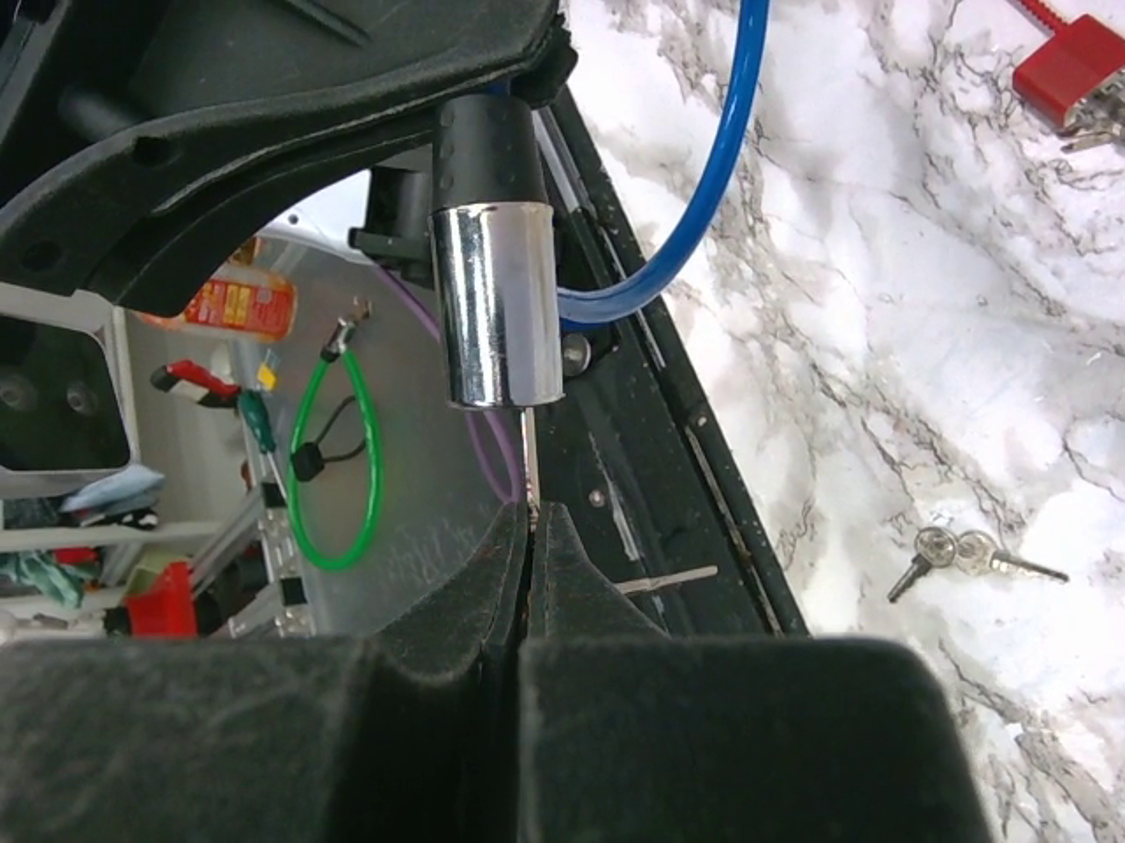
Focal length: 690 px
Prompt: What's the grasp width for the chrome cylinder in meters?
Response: 0.023 m

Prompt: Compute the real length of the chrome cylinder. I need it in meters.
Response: 0.038 m

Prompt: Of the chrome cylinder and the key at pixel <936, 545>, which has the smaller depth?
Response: the chrome cylinder

